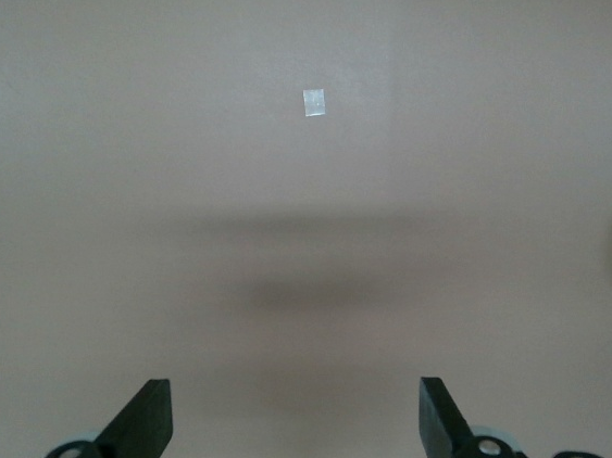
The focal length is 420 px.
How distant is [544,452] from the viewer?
0.591m

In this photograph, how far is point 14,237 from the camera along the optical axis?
0.544 metres

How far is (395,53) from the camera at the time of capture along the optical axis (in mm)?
487

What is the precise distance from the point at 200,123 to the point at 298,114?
4.64 inches

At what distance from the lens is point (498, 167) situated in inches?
20.12

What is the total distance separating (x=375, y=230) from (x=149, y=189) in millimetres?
286

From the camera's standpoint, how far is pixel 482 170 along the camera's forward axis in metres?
0.512

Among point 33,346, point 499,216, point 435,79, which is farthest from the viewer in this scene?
point 33,346

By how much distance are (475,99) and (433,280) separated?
0.758 feet

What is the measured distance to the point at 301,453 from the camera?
1.966 ft

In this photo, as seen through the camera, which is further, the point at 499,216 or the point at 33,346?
the point at 33,346

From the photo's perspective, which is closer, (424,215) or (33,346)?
(424,215)

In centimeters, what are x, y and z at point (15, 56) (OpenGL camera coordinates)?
(-33.7, 20.1, -49.9)

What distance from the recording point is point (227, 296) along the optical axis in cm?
55.3

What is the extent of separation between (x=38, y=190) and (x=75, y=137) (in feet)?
0.274

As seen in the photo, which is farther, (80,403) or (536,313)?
(80,403)

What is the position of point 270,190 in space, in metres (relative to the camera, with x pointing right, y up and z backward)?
(-0.044, 0.048, -0.524)

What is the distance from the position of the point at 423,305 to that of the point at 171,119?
1.293 feet

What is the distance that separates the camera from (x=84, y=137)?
51.6 cm

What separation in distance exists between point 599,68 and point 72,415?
0.819m

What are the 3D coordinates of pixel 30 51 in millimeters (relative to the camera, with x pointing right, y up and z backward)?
(-319, 207, -497)

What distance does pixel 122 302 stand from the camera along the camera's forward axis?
558 millimetres

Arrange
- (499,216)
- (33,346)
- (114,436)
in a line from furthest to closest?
(33,346) → (499,216) → (114,436)
